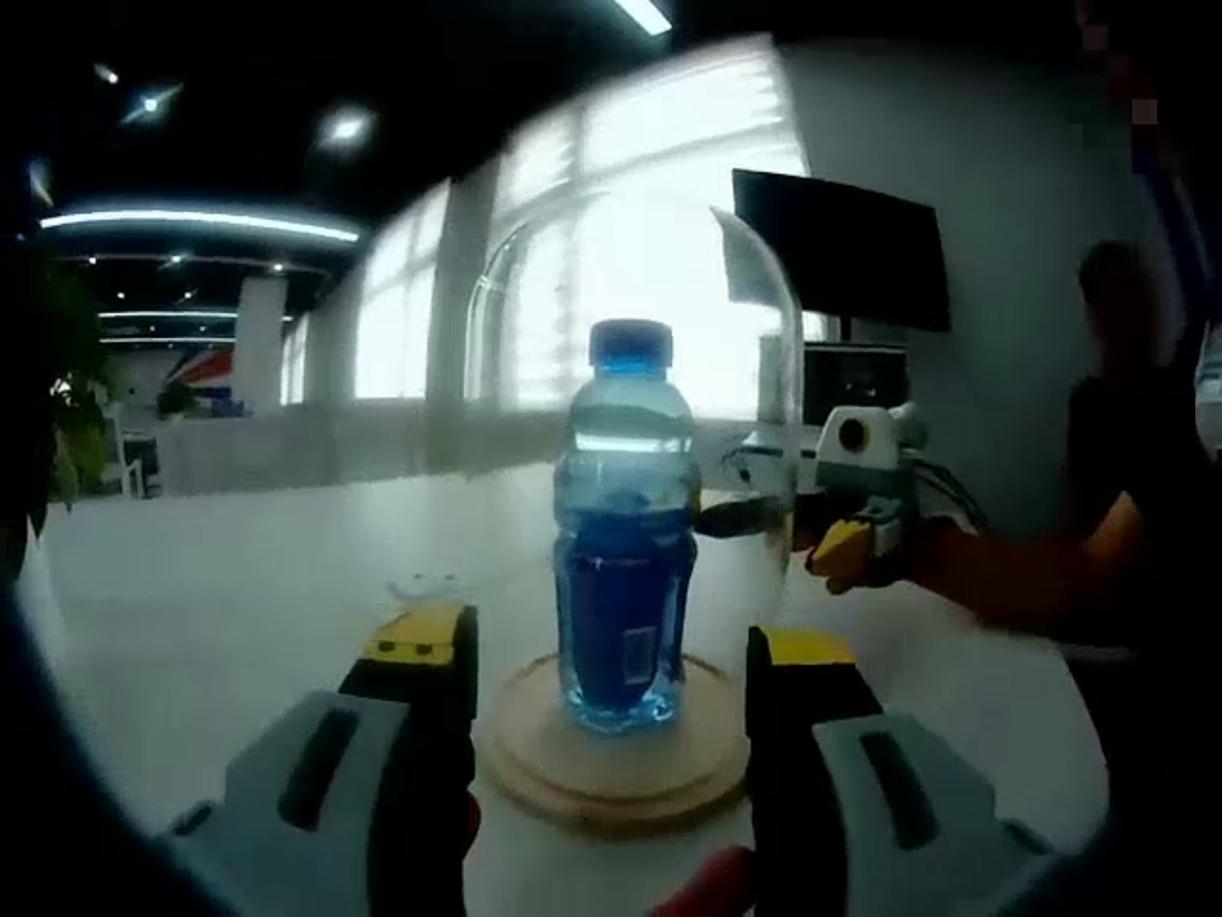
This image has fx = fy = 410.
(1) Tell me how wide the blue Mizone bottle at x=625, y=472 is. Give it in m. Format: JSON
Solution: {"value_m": 0.057}
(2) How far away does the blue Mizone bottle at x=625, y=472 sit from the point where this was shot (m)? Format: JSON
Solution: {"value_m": 0.164}
